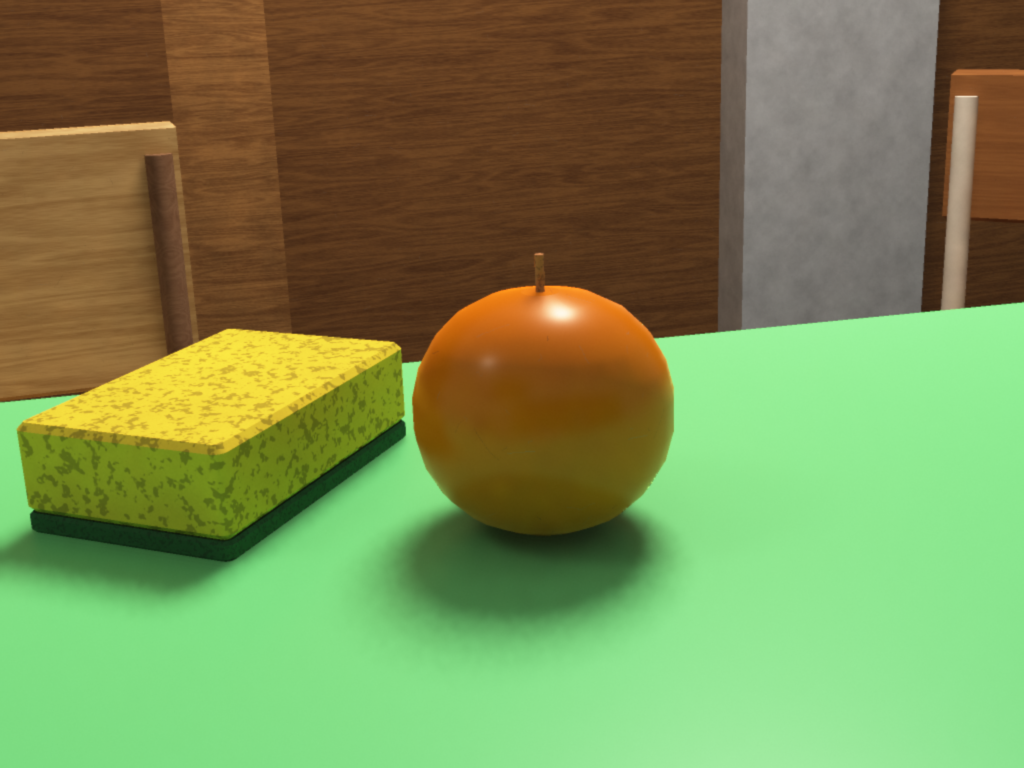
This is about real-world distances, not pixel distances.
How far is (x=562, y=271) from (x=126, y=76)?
90.8 centimetres

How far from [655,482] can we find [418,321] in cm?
224.3

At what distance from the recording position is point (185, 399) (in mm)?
388

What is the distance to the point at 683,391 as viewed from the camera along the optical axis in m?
0.486

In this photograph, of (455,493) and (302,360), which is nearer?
(455,493)

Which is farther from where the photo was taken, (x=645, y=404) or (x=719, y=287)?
(x=719, y=287)

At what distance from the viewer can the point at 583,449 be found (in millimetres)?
335

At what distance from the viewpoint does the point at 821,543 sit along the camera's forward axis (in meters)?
0.357

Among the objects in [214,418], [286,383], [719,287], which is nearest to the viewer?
[214,418]

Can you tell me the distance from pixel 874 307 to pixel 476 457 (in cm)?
254.0

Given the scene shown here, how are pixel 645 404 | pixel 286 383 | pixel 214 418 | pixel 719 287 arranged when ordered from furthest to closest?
1. pixel 719 287
2. pixel 286 383
3. pixel 214 418
4. pixel 645 404

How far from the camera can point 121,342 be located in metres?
1.395

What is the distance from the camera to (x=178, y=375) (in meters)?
0.412

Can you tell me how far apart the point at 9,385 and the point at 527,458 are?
1162 millimetres

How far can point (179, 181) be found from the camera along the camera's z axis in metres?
1.367

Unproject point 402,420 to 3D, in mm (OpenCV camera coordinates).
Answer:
(-37, 12, 447)

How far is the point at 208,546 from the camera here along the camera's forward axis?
35.8cm

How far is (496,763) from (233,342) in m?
0.222

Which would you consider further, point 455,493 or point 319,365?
point 319,365

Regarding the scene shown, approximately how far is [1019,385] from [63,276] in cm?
109.3

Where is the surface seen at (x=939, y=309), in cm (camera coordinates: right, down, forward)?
(95.6, -16.7, 298.6)

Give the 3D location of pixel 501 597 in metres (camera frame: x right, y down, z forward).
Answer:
(-0.003, 0.053, 0.333)

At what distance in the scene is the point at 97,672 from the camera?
0.304 meters
